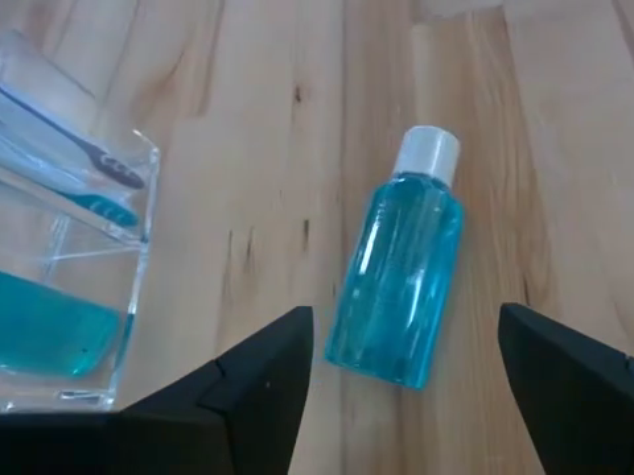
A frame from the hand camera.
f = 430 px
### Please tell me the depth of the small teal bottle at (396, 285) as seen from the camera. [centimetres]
14.2 centimetres

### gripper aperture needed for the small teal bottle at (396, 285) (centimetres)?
3.5 centimetres

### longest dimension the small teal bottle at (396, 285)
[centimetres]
9.1 centimetres

